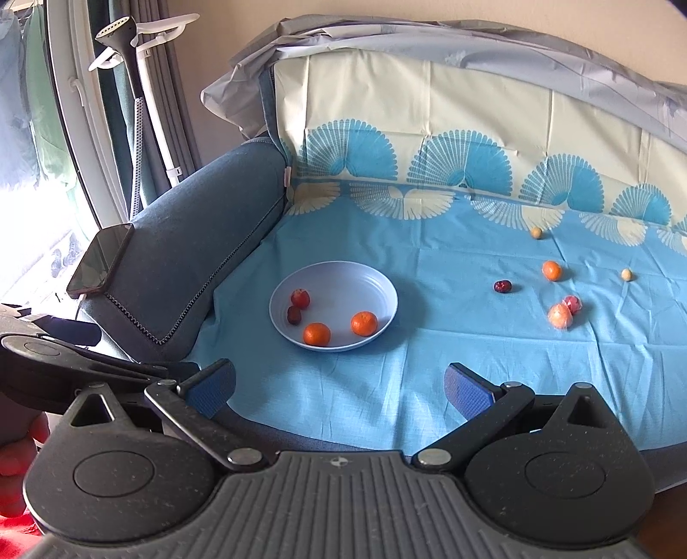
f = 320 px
I'd like the distance from the camera to the point at (226, 103). I need it in mm. Digits only. -> 759
Q: distance between the point at (226, 103) and the point at (469, 164), in mm? Digits only. -> 680
what's the real distance the point at (515, 187) to the point at (518, 46)
I need it in mm. Digits only. -> 378
Would the point at (469, 164) be more than 1700 mm from the camera in this shot? -> no
please estimate depth for the point at (388, 144)
I need it in mm. Digits only. -> 741
How far is the point at (388, 144) from the point at (351, 210), in mm? Digits only. -> 194
From this vantage point, how far off is the point at (208, 161), in mm? Digits only. -> 1114
I want to know how far the point at (518, 46) is from the camera. I need it in mm. Digits only. -> 522
